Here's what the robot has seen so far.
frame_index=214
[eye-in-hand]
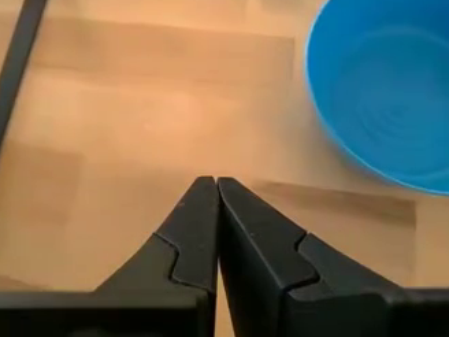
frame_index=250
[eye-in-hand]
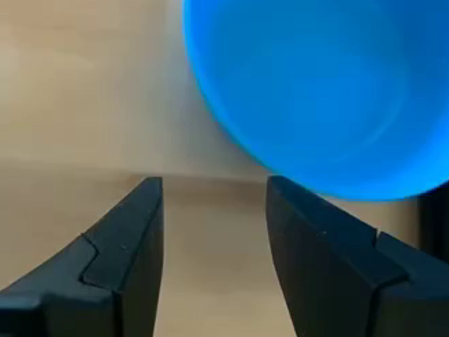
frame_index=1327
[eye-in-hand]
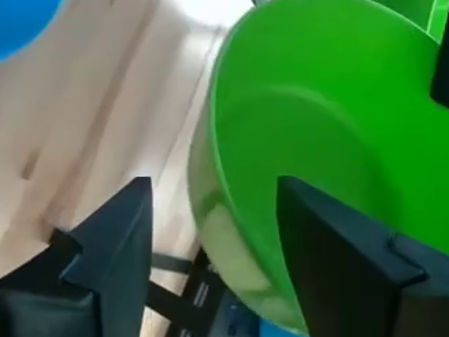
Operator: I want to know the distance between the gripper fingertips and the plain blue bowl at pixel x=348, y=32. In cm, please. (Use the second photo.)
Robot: 12.7 centimeters from the fingertips.
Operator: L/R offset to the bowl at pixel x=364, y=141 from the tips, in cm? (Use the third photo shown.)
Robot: It's 6.5 centimeters right.
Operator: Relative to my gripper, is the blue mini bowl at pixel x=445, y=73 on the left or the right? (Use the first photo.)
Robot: Right, that's it.
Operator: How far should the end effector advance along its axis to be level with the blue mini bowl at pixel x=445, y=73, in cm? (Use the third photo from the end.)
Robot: It's 15.0 centimeters.
